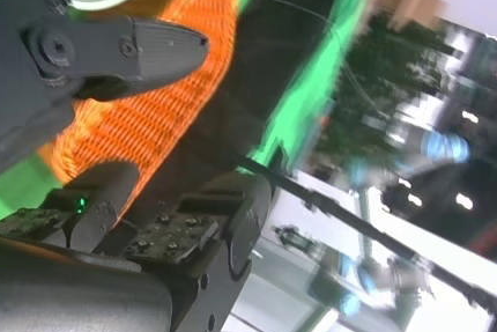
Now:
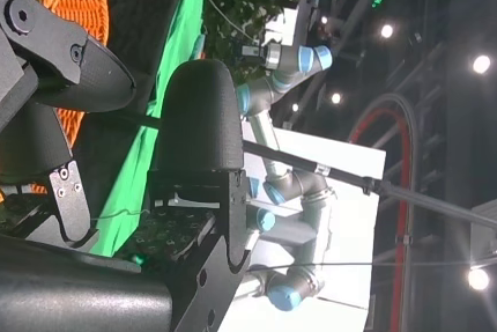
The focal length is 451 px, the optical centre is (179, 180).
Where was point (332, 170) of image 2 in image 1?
[435, 268]
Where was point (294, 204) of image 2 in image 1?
[386, 297]
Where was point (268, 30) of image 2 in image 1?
[405, 114]
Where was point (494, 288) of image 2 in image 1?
out of view
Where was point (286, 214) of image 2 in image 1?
[373, 304]
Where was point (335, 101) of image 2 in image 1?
[467, 206]
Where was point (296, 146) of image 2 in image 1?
[404, 236]
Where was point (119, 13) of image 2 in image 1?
[249, 56]
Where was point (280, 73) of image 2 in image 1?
[404, 155]
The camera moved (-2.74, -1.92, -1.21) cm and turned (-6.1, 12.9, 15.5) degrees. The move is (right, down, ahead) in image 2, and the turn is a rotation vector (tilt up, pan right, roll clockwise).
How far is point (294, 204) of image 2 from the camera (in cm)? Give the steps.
Same point in image 1: (386, 297)
Lens distortion: small
With the camera's turn undone = (386, 297) rotated by (6.1, -12.9, -15.5) degrees = (287, 200)
Disparity in x = 287 - 294 = -7 px, too small to triangulate
Depth ≈ 183.5 cm
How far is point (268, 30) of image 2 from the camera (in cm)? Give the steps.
Same point in image 1: (405, 114)
Lens distortion: small
With the camera's turn undone = (405, 114) rotated by (6.1, -12.9, -15.5) degrees = (264, 29)
Disparity in x = 264 - 268 = -4 px, too small to triangulate
Depth ≈ 465.5 cm
